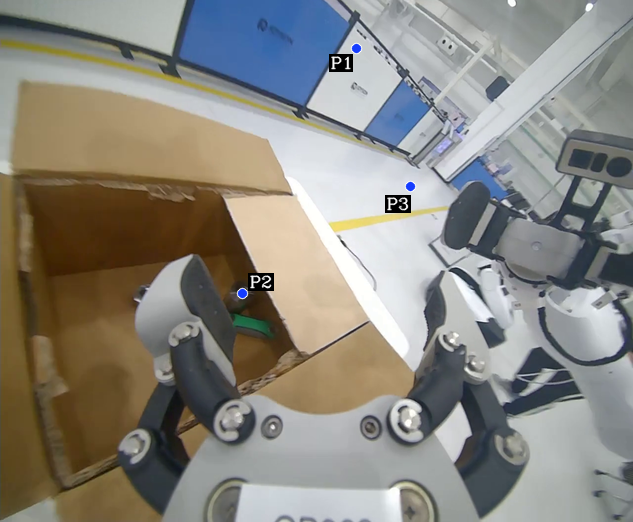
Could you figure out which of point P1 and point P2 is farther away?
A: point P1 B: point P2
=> A
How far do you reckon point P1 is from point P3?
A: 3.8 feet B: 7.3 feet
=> B
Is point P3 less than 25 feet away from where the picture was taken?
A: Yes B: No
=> A
